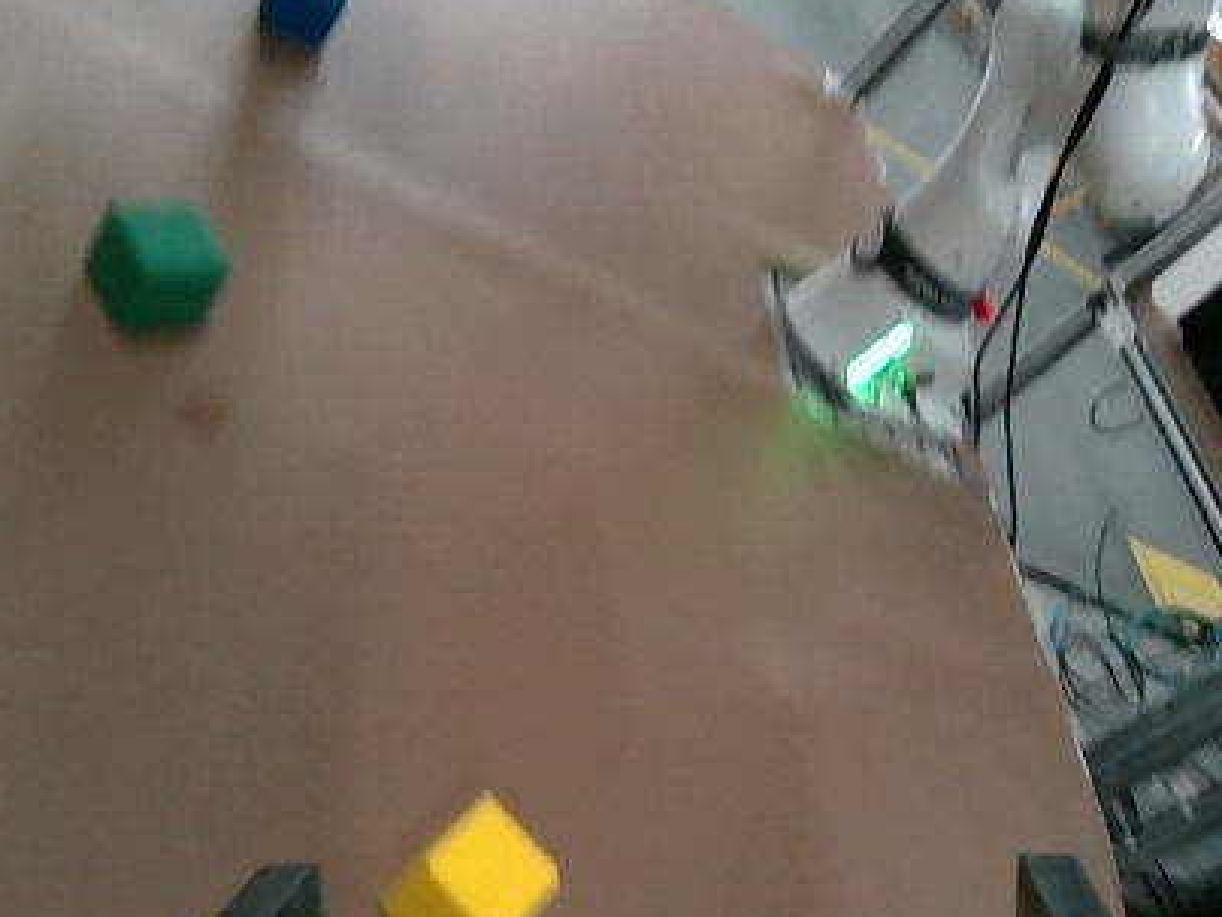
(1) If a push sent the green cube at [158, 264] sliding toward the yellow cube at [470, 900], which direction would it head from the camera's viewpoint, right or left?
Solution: Right.
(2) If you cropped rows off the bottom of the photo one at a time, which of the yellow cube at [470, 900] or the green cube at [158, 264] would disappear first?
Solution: The yellow cube.
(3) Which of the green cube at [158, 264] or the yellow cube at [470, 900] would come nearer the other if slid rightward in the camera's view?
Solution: The green cube.
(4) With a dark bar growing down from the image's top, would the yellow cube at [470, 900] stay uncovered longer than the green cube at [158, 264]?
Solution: Yes.
